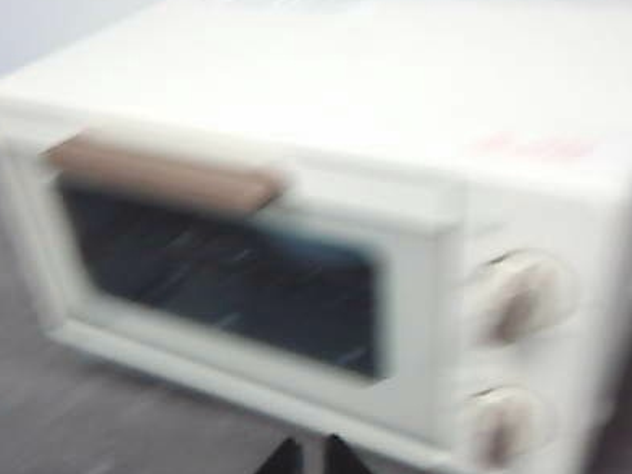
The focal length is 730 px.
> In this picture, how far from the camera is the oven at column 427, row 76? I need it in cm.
37.3 cm
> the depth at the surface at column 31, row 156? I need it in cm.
42.8 cm
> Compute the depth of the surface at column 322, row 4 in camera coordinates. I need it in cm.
50.5 cm
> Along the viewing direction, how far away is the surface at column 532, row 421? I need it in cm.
33.2 cm
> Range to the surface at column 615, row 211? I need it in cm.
26.6 cm
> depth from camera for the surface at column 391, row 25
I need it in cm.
45.2 cm
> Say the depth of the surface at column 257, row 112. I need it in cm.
36.0 cm
